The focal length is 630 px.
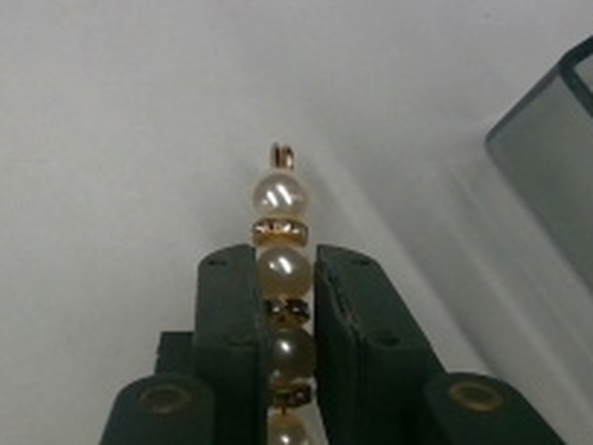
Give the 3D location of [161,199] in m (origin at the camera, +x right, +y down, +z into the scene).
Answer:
(-0.028, -0.005, 0.131)

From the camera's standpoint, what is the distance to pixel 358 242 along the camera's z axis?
131 mm

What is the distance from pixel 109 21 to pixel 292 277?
0.08m

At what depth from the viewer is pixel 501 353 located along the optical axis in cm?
12.9

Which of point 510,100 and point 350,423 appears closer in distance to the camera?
point 350,423

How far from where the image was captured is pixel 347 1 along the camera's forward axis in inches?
5.54

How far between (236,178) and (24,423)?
0.217 feet

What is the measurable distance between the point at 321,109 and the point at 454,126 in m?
0.03

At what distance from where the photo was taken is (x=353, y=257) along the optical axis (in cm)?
9.7

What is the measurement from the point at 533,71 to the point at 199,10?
0.236 ft

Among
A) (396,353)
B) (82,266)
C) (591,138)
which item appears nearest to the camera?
(396,353)

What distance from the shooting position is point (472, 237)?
0.435ft

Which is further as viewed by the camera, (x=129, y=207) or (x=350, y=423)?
(x=129, y=207)

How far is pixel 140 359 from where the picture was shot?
0.12 m

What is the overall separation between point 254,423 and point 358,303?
0.02m

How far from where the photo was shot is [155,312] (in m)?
0.13

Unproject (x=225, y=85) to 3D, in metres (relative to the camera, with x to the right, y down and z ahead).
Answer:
(-0.016, -0.029, 0.136)

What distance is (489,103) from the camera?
13.8cm

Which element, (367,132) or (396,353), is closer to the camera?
(396,353)

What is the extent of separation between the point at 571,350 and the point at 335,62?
2.97 inches

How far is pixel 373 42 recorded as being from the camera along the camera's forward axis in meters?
0.14

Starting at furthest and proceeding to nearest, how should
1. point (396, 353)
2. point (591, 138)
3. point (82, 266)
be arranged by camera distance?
point (82, 266)
point (591, 138)
point (396, 353)

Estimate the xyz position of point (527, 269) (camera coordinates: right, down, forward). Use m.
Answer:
(0.046, 0.010, 0.132)
